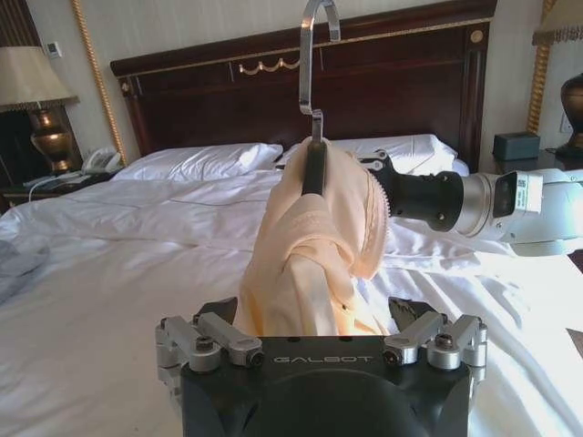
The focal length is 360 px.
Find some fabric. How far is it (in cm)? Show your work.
Location: (211, 163)
Edges: (123, 169), (276, 158)
Size in the image = √((276 - 123)² + (169 - 158)²) = 153 px
True size ≈ 79.3 cm
Distance = focal length × true size / size in the image = 360 × 79.3 / 153 = 186.6 cm
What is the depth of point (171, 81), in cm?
197.2
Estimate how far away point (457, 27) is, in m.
1.442
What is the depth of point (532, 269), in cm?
67.9
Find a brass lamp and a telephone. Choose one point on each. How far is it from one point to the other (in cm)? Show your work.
Brass lamp: at (31, 86), depth ≈ 198.4 cm
Telephone: at (104, 159), depth ≈ 216.0 cm
Difference in the image plane ≈ 49.3 cm
Depth difference = 216.0 - 198.4 = 17.6 cm
Total distance = √(difference in the image plane² + depth difference²) = √(49.3² + 17.6²) = 52.3 cm
